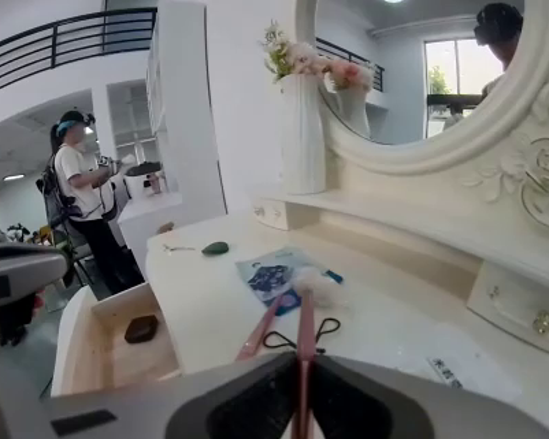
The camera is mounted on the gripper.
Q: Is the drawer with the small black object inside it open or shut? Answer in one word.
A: Open
Q: Say which is more distant from the camera: the spot at x=300, y=434 or the surface at x=418, y=201.
A: Between the spot at x=300, y=434 and the surface at x=418, y=201, the object deeper in the scene is the surface at x=418, y=201.
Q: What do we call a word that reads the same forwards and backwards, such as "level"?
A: A word that reads the same in both directions is called a palindrome.
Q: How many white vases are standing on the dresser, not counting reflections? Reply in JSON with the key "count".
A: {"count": 1}
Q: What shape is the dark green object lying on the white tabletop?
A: It is a rounded oval, a bit like a leaf or an egg.
